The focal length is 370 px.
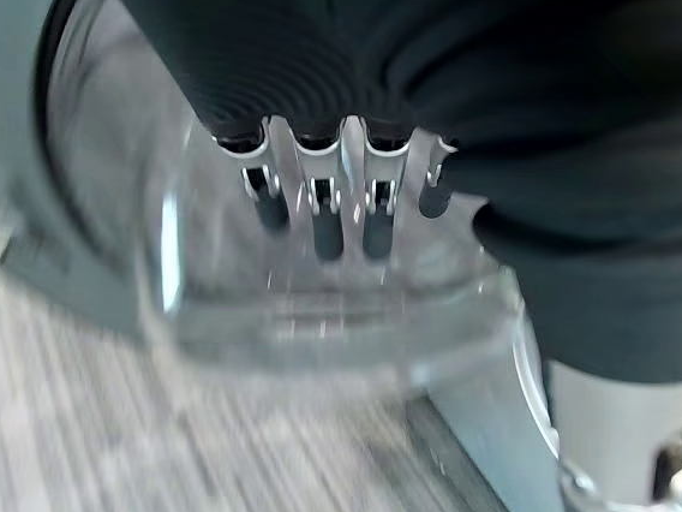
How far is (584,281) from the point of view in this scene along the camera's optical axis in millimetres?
66

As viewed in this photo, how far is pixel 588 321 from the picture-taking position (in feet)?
0.239

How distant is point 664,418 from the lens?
3.41 inches

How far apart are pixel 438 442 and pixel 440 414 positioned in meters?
0.041

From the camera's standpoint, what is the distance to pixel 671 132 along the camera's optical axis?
48 millimetres

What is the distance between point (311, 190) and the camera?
0.152 m

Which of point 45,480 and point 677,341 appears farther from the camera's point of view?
point 45,480

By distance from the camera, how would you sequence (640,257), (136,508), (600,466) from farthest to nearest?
(136,508) > (600,466) > (640,257)

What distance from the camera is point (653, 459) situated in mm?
105

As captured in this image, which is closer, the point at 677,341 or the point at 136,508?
the point at 677,341

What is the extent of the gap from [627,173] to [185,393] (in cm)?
57.4

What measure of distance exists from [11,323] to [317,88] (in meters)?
0.658

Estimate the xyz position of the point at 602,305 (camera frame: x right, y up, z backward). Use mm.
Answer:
(49, -9, -68)

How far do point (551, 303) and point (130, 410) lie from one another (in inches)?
22.38

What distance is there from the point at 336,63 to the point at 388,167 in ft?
0.248

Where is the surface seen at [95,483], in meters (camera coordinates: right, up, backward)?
(-0.292, -0.272, -0.455)

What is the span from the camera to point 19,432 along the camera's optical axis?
47.2 cm

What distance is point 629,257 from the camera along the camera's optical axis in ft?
0.192

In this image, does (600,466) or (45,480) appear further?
(45,480)

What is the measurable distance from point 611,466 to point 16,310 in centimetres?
68.9

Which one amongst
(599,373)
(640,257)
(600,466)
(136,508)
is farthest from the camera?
(136,508)

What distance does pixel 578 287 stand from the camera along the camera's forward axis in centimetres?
6.8

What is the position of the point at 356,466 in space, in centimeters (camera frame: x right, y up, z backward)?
(2.1, -29.1, -50.8)
